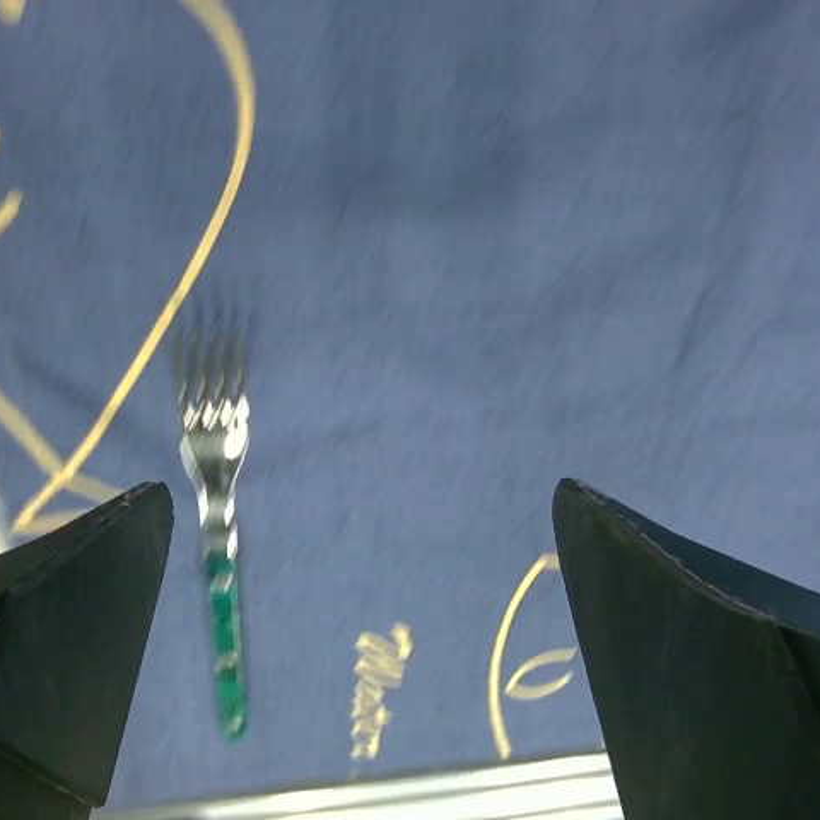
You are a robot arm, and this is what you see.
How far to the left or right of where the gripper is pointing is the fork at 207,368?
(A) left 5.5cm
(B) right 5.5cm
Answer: (A) left 5.5cm
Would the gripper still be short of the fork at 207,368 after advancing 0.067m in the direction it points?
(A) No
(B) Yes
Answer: (B) Yes
